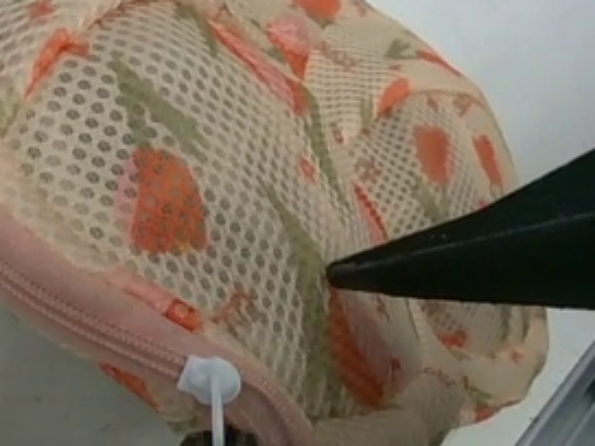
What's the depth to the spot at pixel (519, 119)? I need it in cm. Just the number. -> 43.8
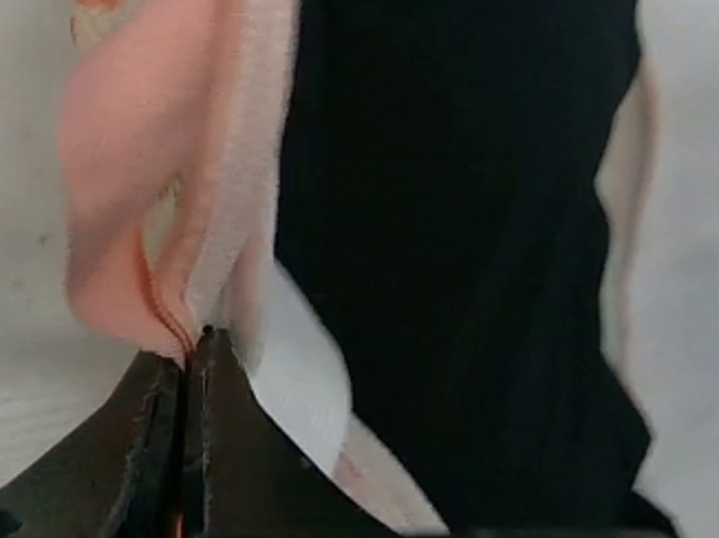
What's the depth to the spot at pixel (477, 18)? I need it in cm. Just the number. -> 31.0
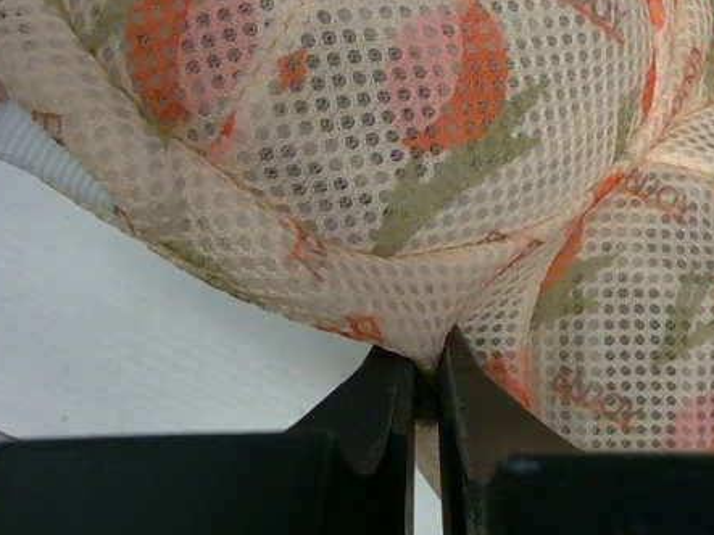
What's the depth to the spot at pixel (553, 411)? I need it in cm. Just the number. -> 13.5
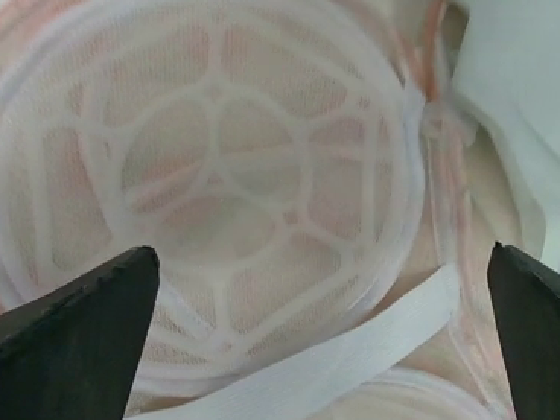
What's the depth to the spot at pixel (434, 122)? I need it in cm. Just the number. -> 21.9
